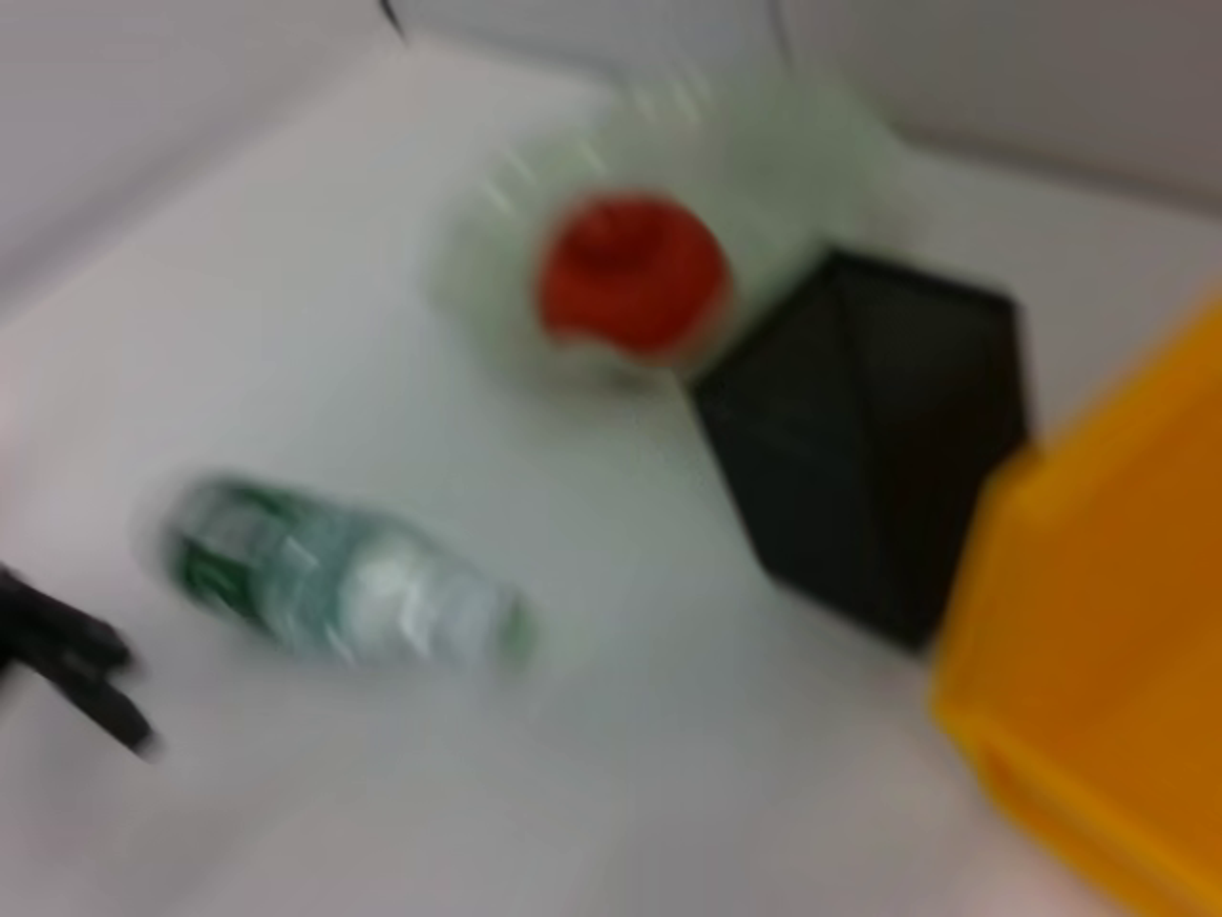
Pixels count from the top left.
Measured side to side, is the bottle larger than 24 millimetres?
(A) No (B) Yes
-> (B) Yes
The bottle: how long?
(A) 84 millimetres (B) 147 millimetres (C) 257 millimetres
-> (B) 147 millimetres
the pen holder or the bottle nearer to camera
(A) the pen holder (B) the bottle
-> (A) the pen holder
